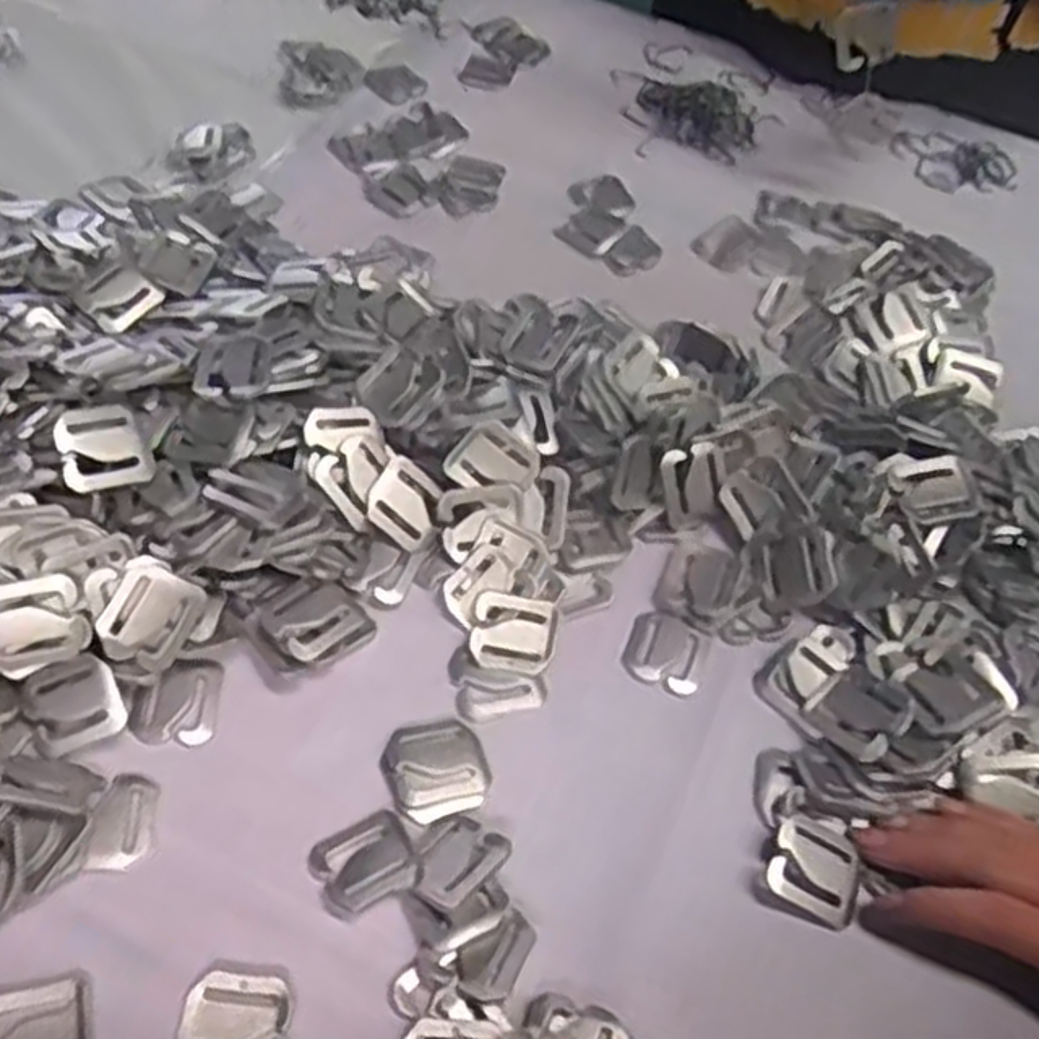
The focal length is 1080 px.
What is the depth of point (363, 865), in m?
0.417
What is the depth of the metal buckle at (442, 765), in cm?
44.8
